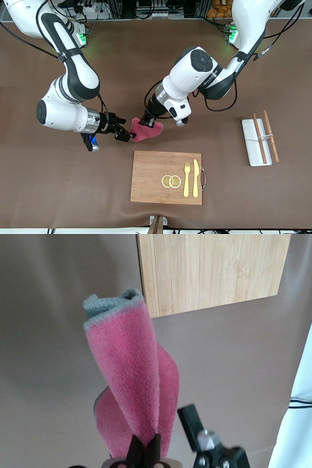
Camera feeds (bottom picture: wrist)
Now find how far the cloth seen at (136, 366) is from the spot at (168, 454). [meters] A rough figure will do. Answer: 0.58 m.
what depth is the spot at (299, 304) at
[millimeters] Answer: 495 mm.
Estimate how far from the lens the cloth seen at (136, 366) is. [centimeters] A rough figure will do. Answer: 14 cm.
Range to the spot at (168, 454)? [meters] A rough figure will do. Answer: 0.65 m.
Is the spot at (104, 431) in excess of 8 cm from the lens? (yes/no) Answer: Yes.
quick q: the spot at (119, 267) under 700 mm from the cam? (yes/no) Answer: Yes.
